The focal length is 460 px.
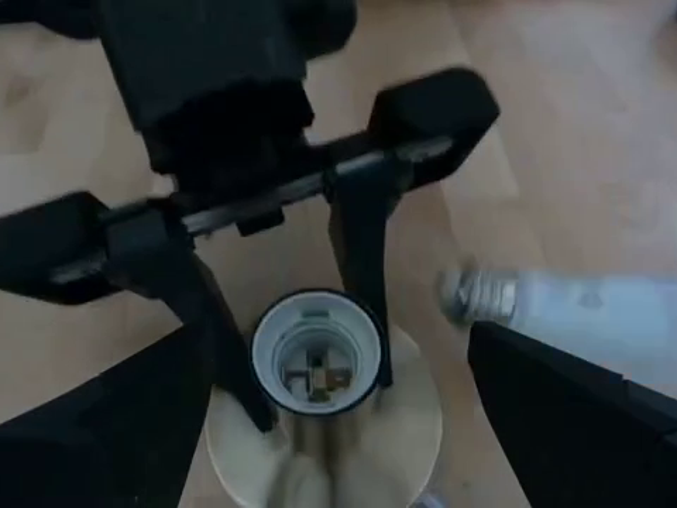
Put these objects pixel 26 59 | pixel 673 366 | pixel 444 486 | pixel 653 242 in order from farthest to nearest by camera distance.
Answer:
1. pixel 26 59
2. pixel 653 242
3. pixel 673 366
4. pixel 444 486

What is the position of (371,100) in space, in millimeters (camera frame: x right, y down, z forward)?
(22, -105, 319)

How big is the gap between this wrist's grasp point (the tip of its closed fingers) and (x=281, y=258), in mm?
143

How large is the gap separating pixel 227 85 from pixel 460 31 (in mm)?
310

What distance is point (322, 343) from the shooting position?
0.497ft

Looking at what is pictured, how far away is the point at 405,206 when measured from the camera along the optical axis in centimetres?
26.8

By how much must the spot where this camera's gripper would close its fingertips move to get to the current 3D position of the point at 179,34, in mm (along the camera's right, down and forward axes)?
(-40, -74, 1)

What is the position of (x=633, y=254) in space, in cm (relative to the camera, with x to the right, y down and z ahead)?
(15.3, 0.0, 25.1)

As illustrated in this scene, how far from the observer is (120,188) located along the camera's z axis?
10.83 inches

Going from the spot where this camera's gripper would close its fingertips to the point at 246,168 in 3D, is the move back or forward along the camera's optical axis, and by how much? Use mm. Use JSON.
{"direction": "forward", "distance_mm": 48}

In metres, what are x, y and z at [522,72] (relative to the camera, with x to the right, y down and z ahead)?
(0.129, -0.128, 0.336)

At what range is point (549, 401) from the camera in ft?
0.267

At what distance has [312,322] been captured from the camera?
0.484 ft

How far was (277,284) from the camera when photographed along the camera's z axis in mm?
238

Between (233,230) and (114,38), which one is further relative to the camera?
(233,230)

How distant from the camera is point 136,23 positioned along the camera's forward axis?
10.9cm

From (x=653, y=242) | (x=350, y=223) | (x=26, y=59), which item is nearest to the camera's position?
(x=350, y=223)

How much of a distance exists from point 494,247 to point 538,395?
0.582 feet

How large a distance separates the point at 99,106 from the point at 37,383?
0.205m

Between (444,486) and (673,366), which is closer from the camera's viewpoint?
(444,486)

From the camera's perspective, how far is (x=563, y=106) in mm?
316

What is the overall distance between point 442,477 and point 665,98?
0.290m

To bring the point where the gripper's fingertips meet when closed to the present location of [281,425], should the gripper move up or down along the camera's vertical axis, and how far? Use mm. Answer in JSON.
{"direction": "down", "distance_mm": 51}

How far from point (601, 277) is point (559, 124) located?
4.48 inches

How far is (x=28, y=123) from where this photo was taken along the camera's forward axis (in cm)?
31.0

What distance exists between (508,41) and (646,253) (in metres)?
0.195

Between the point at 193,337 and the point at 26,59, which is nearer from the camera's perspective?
the point at 193,337
